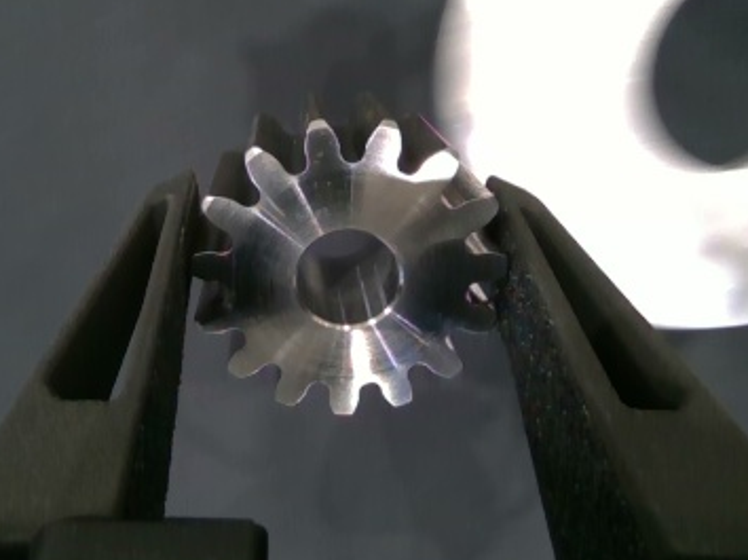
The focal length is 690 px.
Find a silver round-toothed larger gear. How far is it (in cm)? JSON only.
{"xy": [396, 265], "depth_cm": 10.9}
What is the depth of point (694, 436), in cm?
7.4
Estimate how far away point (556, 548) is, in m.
0.09
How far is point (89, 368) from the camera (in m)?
0.09
